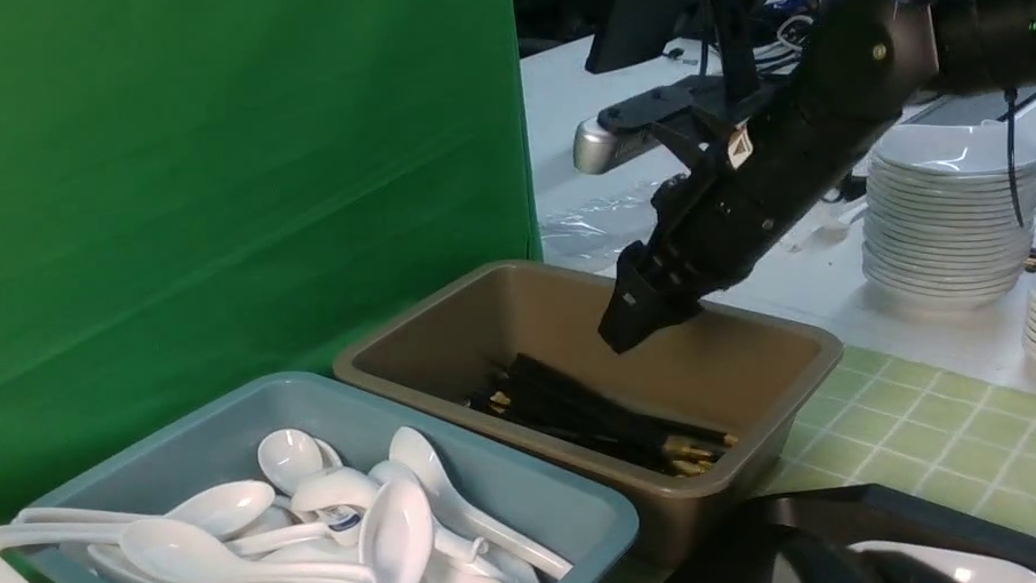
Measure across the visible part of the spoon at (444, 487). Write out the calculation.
Actual size ≈ 11.9 cm
Opposite edges: (391, 441), (533, 566)
Apparent size = sqrt((533 - 391)^2 + (566 - 441)^2) = 189 px
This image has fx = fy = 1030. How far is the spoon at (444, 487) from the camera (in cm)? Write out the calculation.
Distance from the camera = focal length * actual size / apparent size = 1030 * 11.9 / 189 = 64.9 cm
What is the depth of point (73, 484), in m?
0.631
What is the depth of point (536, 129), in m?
1.554
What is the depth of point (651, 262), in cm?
60.8
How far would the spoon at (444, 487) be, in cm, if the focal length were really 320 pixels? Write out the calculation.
Distance from the camera = focal length * actual size / apparent size = 320 * 11.9 / 189 = 20.1 cm
